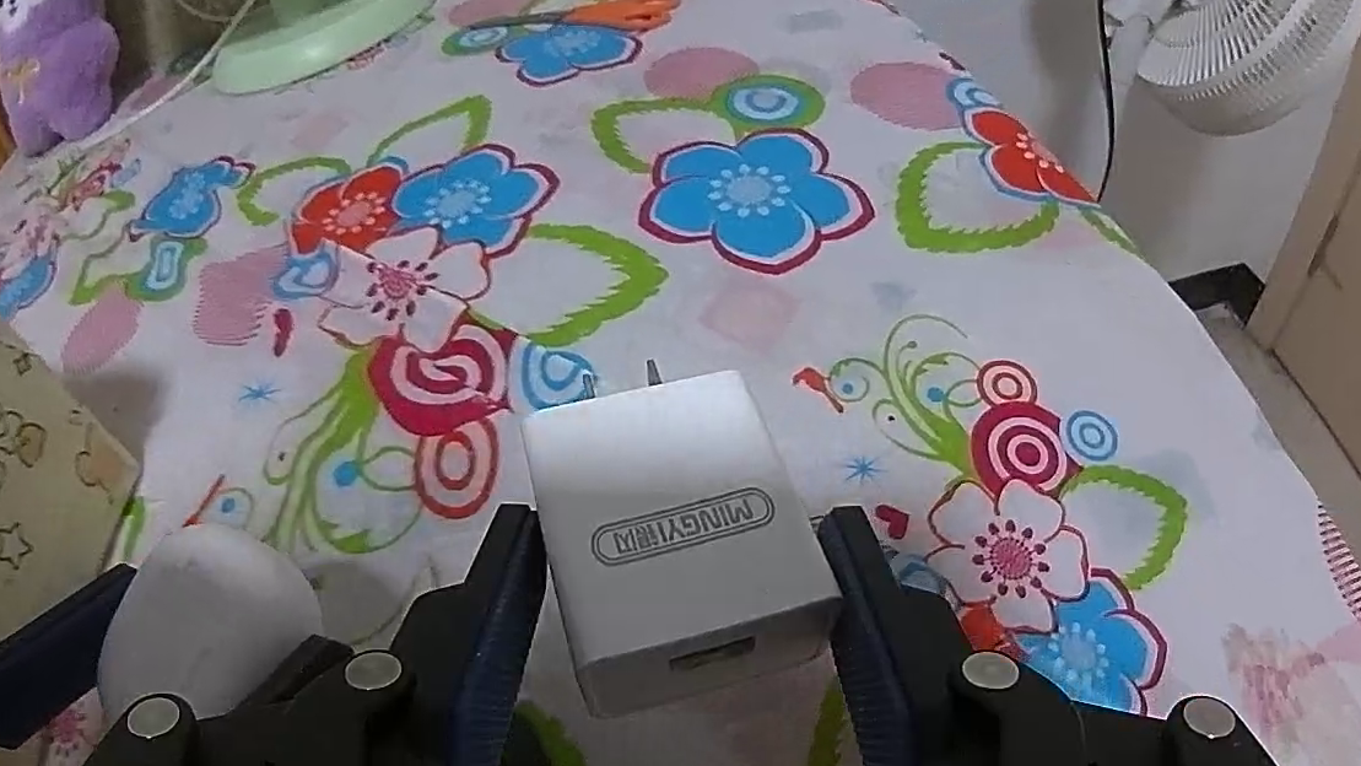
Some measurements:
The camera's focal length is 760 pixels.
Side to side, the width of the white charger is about 3.7cm.
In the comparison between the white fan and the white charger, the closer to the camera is the white charger.
